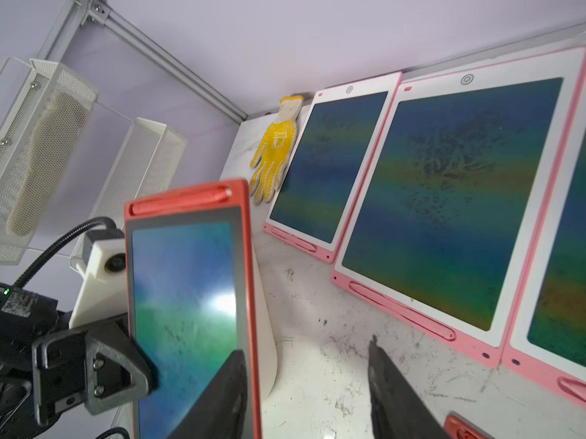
* **claw tip to the tablet seen at column 314, row 201 distance:** 33 centimeters
